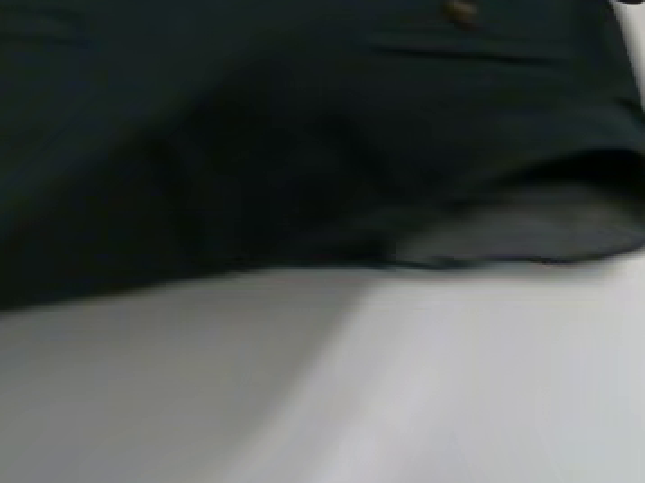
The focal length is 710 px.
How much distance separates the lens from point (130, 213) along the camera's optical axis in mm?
218

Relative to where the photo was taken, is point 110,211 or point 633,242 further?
point 633,242

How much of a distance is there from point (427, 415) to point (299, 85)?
0.423 feet

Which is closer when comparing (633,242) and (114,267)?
(114,267)

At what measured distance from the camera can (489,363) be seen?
27.9 cm

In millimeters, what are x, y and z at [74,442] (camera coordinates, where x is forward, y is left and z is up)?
(193, 65, -52)

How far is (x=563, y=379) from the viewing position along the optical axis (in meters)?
0.295

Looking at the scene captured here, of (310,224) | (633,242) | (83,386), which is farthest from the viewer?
(633,242)

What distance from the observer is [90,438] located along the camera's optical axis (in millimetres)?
196

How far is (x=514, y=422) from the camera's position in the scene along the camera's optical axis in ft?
0.888

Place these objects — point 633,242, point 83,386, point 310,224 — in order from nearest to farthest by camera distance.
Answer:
point 83,386 < point 310,224 < point 633,242

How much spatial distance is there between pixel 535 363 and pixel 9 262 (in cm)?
20.0

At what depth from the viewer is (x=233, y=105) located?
24.8 centimetres

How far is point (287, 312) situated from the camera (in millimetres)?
245

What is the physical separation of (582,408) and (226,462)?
15.6 cm

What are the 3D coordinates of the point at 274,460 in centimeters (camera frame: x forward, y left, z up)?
(21.8, 1.4, -6.4)

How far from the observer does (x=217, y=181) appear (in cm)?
23.1

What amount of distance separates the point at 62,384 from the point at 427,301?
0.454ft

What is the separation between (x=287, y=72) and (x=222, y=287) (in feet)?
0.289

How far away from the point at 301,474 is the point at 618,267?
0.209 meters

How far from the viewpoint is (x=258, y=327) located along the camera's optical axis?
0.236 meters

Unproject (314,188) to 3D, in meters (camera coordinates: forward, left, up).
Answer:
(0.248, 0.003, 0.019)

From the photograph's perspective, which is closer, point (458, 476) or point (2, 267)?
point (2, 267)
